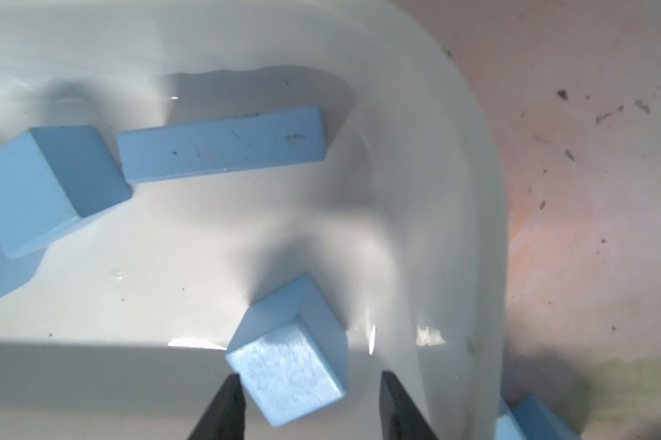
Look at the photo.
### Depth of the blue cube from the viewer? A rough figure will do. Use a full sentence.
The blue cube appears at a camera distance of 0.11 m.

